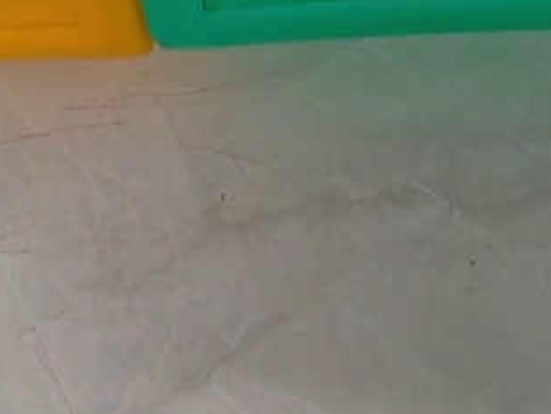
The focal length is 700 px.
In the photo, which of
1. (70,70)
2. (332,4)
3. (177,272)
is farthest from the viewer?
(70,70)

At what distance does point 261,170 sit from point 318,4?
47mm

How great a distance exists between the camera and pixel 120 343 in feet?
0.613

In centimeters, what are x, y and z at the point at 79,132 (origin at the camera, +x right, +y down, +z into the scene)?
(-5.9, -2.2, 20.9)

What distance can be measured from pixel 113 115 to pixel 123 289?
0.053 m

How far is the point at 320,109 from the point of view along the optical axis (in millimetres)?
191

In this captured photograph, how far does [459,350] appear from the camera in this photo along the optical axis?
0.166m

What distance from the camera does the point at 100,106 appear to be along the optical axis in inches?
8.24

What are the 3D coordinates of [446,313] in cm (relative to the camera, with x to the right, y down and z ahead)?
(4.0, 2.5, 16.9)

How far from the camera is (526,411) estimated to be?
0.520 feet

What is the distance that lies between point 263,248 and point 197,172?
3.0 cm

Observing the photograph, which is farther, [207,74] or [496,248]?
[207,74]

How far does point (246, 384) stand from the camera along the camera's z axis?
175mm

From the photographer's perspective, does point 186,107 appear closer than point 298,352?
No

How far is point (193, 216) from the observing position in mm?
192

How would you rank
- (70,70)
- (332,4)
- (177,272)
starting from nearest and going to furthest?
(332,4)
(177,272)
(70,70)

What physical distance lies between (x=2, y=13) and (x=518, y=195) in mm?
138

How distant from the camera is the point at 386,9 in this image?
0.525 feet

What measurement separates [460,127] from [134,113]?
91 millimetres

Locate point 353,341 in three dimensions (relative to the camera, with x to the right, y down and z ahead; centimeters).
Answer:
(1.9, 3.3, 17.2)

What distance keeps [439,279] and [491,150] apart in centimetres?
3.4

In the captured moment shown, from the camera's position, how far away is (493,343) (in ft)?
0.540

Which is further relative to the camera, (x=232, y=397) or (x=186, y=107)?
(x=186, y=107)
